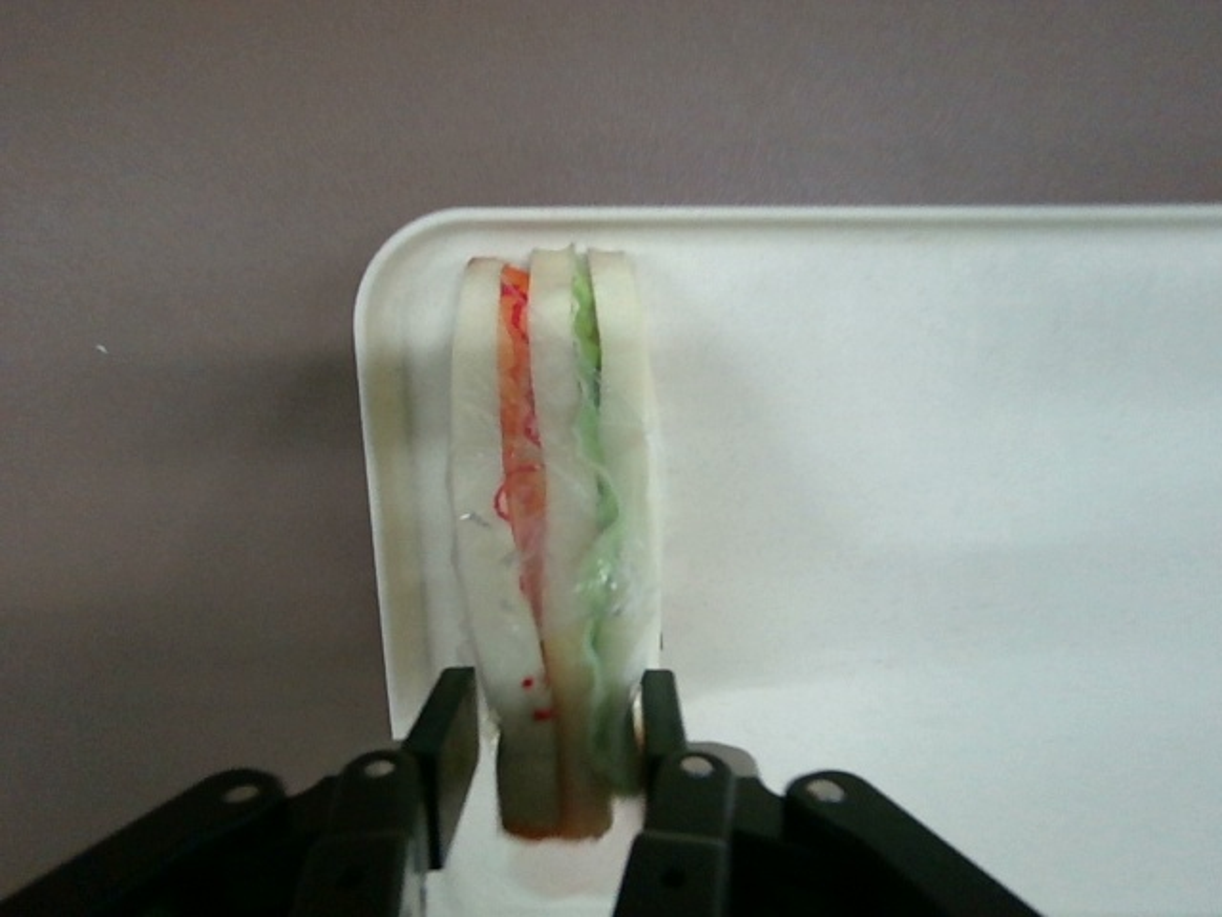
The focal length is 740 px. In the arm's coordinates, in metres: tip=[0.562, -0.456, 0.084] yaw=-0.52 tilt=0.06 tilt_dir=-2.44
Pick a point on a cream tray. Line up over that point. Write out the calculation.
Cream tray: pixel (919, 478)
Where the gripper would land: (561, 705)
Gap right in the image ≈ 0.109 m
Gap up in the image ≈ 0.030 m
Image right, in the arm's axes = (cos(yaw), sin(yaw)) = (cos(-0.52), sin(-0.52)) = (0.868, -0.497)
Image up, in the arm's axes = (-sin(yaw), cos(yaw)) = (0.497, 0.868)
Move = gap right * image right + gap up * image up = 0.109 * (0.868, -0.497) + 0.030 * (0.497, 0.868) = (0.110, -0.028) m
Goal = tip + move = (0.562, -0.456) + (0.110, -0.028) = (0.672, -0.484) m
Length of the move = sqrt(0.110^2 + (-0.028)^2) = 0.114 m
Lined up to begin with (within 0.02 m)? 0.114 >= 0.02, so no
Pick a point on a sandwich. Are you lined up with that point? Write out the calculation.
Sandwich: pixel (554, 497)
Where the gripper would land: (561, 705)
Gap right in the image ≈ 0.001 m
Gap up in the image ≈ 0.049 m
Image right, in the arm's axes = (cos(yaw), sin(yaw)) = (cos(-0.52), sin(-0.52)) = (0.868, -0.497)
Image up, in the arm's axes = (-sin(yaw), cos(yaw)) = (0.497, 0.868)
Move = gap right * image right + gap up * image up = 0.001 * (0.868, -0.497) + 0.049 * (0.497, 0.868) = (0.025, 0.042) m
Goal = tip + move = (0.562, -0.456) + (0.025, 0.042) = (0.587, -0.414) m
Length of the move = sqrt(0.025^2 + 0.042^2) = 0.049 m
Lined up (within 0.02 m)? 0.049 >= 0.02, so no
